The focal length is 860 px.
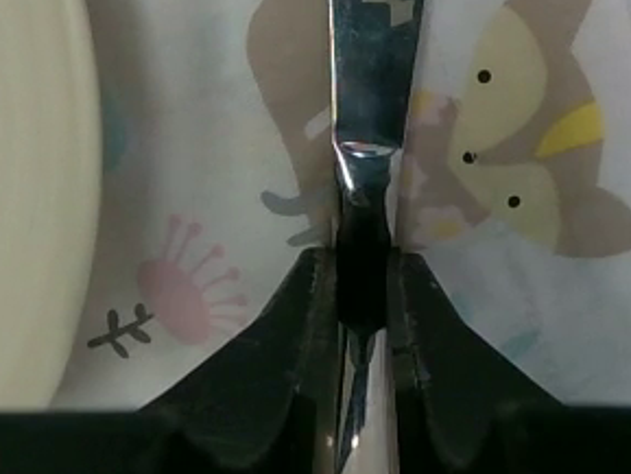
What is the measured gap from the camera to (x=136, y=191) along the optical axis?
149 millimetres

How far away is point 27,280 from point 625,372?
110mm

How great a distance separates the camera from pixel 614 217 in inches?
5.88

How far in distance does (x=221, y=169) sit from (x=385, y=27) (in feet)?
0.121

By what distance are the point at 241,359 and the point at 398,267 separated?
0.043m

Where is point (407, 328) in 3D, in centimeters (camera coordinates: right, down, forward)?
(1.1, 1.1, 10.5)

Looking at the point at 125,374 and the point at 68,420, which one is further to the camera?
the point at 125,374

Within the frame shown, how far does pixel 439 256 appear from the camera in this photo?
0.153 m

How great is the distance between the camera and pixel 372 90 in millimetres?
139

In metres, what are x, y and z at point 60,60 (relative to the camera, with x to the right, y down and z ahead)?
(-0.042, -0.029, 0.140)

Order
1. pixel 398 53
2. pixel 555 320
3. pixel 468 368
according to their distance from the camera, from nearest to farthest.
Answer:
pixel 468 368 → pixel 398 53 → pixel 555 320

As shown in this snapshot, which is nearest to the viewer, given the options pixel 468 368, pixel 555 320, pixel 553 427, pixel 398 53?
pixel 553 427

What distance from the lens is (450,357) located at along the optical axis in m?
0.095

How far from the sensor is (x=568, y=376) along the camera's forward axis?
0.161 metres

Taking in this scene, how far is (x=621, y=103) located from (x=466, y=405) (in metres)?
0.081

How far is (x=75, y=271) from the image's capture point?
0.506 feet

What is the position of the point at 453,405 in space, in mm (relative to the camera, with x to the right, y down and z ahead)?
(13, 15, 81)

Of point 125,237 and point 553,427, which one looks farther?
point 125,237

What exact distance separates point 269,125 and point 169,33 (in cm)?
2.2

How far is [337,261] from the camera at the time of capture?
0.147 m

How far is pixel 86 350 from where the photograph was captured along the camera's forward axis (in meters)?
0.160

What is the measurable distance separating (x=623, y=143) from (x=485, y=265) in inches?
1.26

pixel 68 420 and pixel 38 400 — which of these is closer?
pixel 68 420
